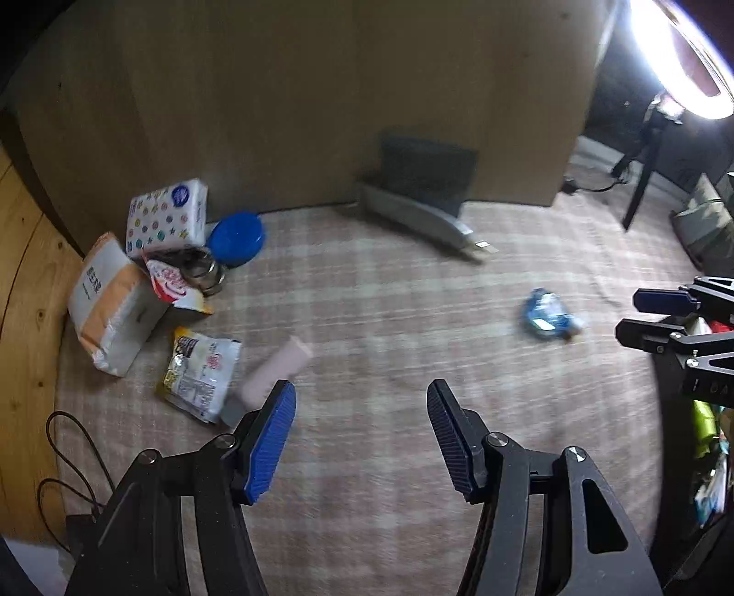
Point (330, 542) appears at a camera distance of 0.136 m.
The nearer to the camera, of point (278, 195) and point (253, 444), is point (253, 444).
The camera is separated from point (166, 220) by 0.174 m.
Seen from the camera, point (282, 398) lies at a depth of 0.101 m.
